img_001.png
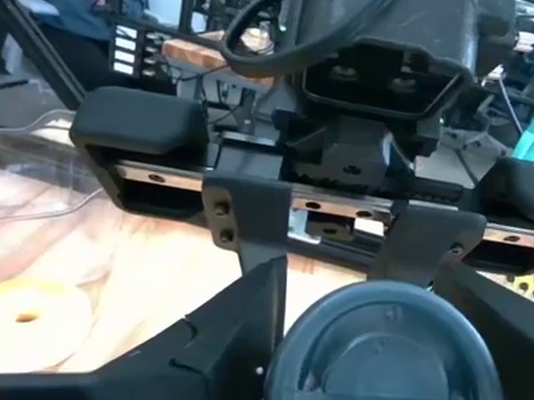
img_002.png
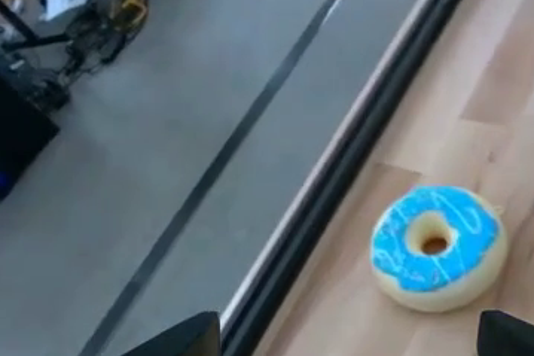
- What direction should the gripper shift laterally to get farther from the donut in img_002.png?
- Left
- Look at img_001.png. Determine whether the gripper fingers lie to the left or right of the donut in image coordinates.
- Right
